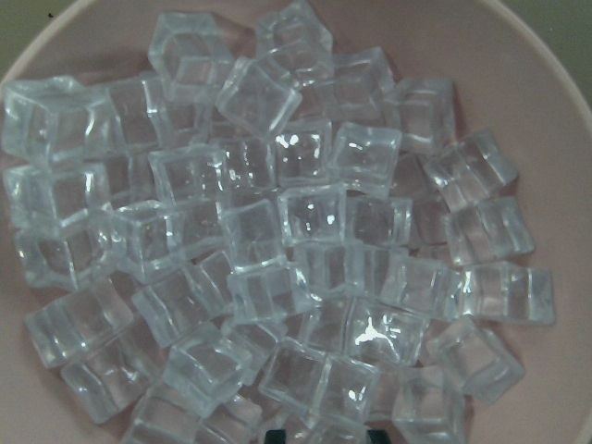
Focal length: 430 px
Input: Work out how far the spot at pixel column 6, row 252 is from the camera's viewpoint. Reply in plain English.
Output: It's roughly 17.2 cm from the lens.
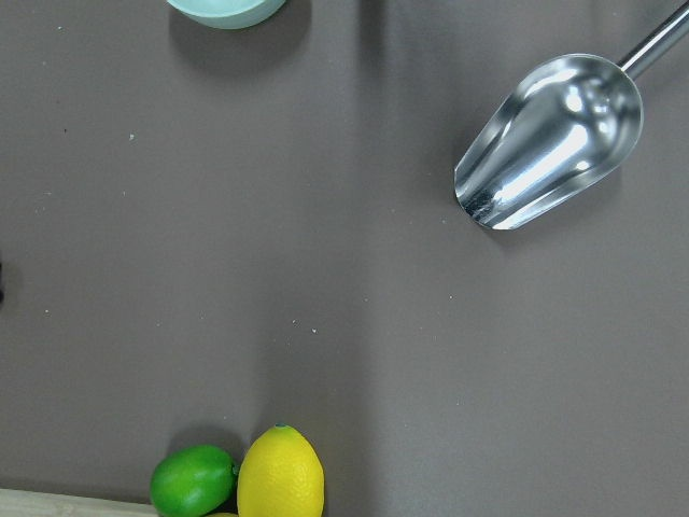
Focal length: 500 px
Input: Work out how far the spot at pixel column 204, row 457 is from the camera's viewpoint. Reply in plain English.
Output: It's roughly 40.0 cm from the lens.
